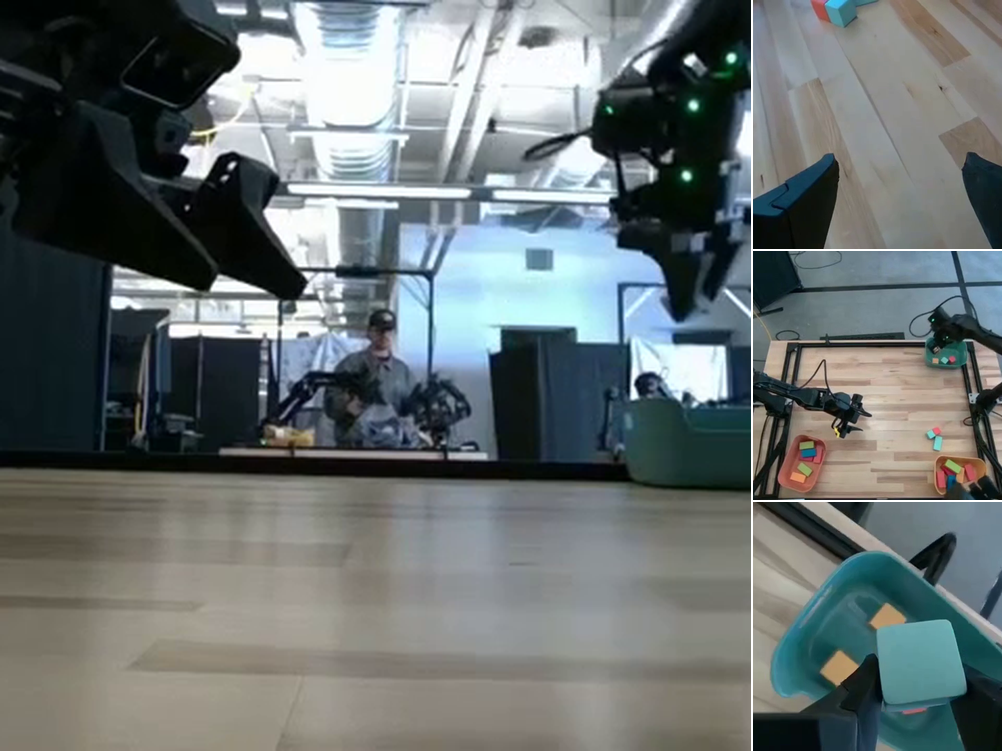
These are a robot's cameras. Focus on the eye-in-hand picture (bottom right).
Input: Determine the physical width of the teal cube at pixel 920,662.
Output: 3.1cm
Input: Need depth of the teal cube at pixel 920,662 from the camera.
Output: 8.4cm
